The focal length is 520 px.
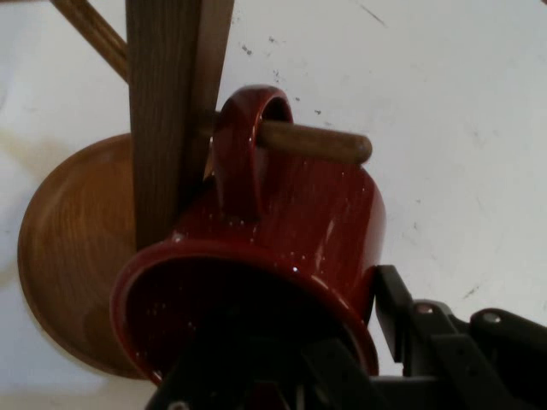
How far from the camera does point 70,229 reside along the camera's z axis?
290mm

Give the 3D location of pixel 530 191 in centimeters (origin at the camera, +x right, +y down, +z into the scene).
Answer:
(19.6, -1.0, 39.9)

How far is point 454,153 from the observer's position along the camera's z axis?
0.399 m

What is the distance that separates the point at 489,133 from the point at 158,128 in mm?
329

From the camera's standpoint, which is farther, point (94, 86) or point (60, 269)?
point (94, 86)

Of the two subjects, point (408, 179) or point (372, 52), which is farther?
point (372, 52)

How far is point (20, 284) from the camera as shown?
0.935 feet

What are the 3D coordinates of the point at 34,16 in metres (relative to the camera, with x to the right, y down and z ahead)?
(-0.169, -0.133, 0.369)

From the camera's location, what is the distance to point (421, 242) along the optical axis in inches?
14.02

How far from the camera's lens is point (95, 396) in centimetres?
26.8

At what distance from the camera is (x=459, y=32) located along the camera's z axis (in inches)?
18.37

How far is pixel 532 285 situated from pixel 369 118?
0.543ft

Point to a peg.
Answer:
[318, 143]

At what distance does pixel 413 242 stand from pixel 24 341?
0.801 feet

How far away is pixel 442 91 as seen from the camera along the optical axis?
427 mm

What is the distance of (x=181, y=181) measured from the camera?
186 mm

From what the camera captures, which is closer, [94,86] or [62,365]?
[62,365]

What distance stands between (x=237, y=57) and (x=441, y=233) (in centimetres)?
19.9
